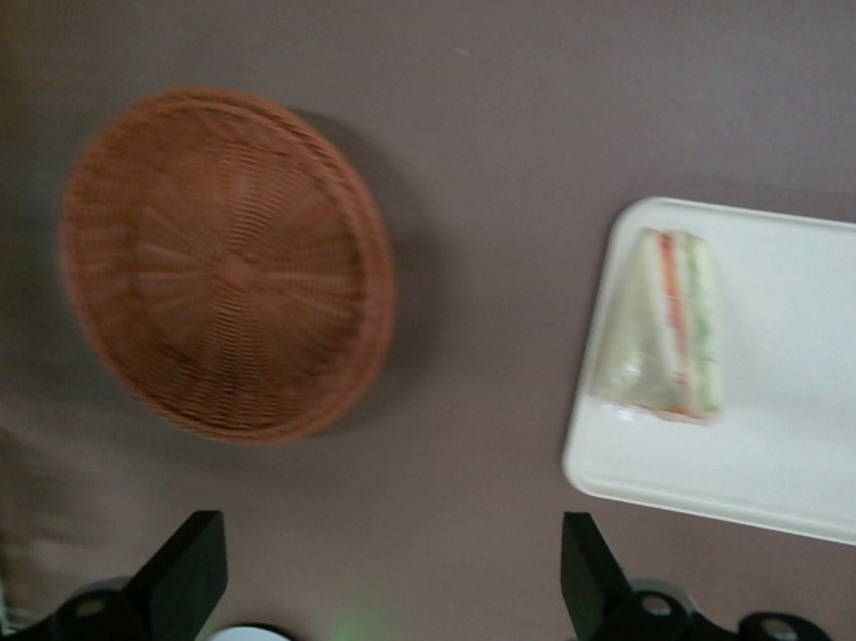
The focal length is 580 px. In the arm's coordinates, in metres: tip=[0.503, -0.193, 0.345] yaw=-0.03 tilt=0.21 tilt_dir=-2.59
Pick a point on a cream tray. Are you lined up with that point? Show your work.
Cream tray: at (807, 419)
Spot straight below the gripper: (492, 288)
Gap right in the image ≈ 0.261 m
Gap up in the image ≈ -0.103 m
Image right, in the arm's axes = (cos(yaw), sin(yaw)) = (cos(-0.03), sin(-0.03)) = (1.000, -0.030)
Image up, in the arm's axes = (-sin(yaw), cos(yaw)) = (0.030, 1.000)
Move = gap right × image right + gap up × image up = 0.261 × (1.000, -0.030) + (-0.103) × (0.030, 1.000) = (0.258, -0.111) m
Goal = tip + move = (0.503, -0.193) + (0.258, -0.111) = (0.761, -0.304) m
Length of the move = √(0.258² + (-0.111)²) = 0.281 m
Lined up (within 0.02 m)? 0.281 ≥ 0.02, so no
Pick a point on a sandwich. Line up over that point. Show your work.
Sandwich: at (673, 330)
Spot straight below the gripper: (492, 288)
Gap right in the image ≈ 0.146 m
Gap up in the image ≈ -0.029 m
Image right, in the arm's axes = (cos(yaw), sin(yaw)) = (cos(-0.03), sin(-0.03)) = (1.000, -0.030)
Image up, in the arm's axes = (-sin(yaw), cos(yaw)) = (0.030, 1.000)
Move = gap right × image right + gap up × image up = 0.146 × (1.000, -0.030) + (-0.029) × (0.030, 1.000) = (0.145, -0.033) m
Goal = tip + move = (0.503, -0.193) + (0.145, -0.033) = (0.648, -0.226) m
Length of the move = √(0.145² + (-0.033)²) = 0.149 m
Lined up before moving (within 0.02 m)? 0.149 ≥ 0.02, so no
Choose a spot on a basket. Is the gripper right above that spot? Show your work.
Basket: at (227, 262)
Spot straight below the gripper: (492, 288)
Gap right in the image ≈ -0.232 m
Gap up in the image ≈ 0.022 m
Image right, in the arm's axes = (cos(yaw), sin(yaw)) = (cos(-0.03), sin(-0.03)) = (1.000, -0.030)
Image up, in the arm's axes = (-sin(yaw), cos(yaw)) = (0.030, 1.000)
Move = gap right × image right + gap up × image up = -0.232 × (1.000, -0.030) + 0.022 × (0.030, 1.000) = (-0.231, 0.029) m
Goal = tip + move = (0.503, -0.193) + (-0.231, 0.029) = (0.272, -0.164) m
Length of the move = √((-0.231)² + 0.029²) = 0.233 m
Lined up (within 0.02 m)? 0.233 ≥ 0.02, so no
